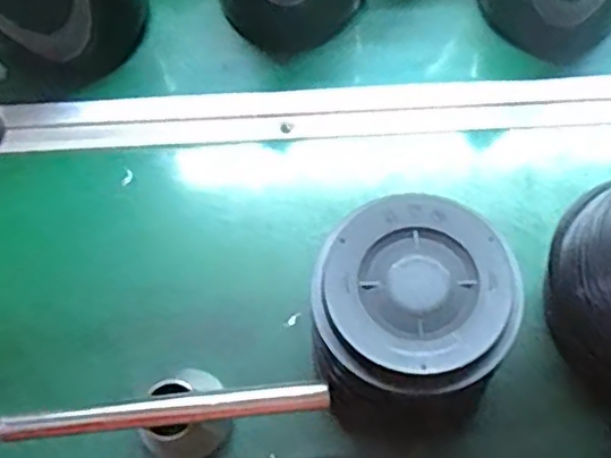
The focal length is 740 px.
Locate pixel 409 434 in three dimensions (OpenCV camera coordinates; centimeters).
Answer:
(7.2, 14.1, 50.6)

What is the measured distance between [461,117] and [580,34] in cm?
13.2

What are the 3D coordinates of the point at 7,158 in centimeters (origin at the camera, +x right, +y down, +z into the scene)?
(-23.1, -5.6, 60.3)

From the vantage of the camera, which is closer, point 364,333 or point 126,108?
point 364,333

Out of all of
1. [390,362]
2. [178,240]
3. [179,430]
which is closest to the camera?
[390,362]

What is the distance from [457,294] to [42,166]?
0.354 meters

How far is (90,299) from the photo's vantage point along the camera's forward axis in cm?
57.4

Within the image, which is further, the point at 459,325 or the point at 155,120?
the point at 155,120

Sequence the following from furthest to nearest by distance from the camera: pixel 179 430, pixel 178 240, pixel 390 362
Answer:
pixel 178 240 → pixel 179 430 → pixel 390 362

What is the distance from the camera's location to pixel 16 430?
1.561 feet

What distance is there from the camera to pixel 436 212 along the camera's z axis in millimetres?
438

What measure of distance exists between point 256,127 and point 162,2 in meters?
0.147

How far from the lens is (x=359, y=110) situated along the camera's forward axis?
23.58 inches

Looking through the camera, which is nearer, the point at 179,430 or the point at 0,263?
the point at 179,430

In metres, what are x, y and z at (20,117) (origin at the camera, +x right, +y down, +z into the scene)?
(-0.228, -0.091, 0.622)

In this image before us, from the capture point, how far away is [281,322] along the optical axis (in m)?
0.545

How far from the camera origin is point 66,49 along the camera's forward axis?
0.642 m

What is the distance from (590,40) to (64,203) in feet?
1.479

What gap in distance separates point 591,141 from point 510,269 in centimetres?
20.8

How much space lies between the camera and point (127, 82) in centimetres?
62.7

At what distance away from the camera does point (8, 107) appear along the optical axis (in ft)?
2.034

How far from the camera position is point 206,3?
631 millimetres
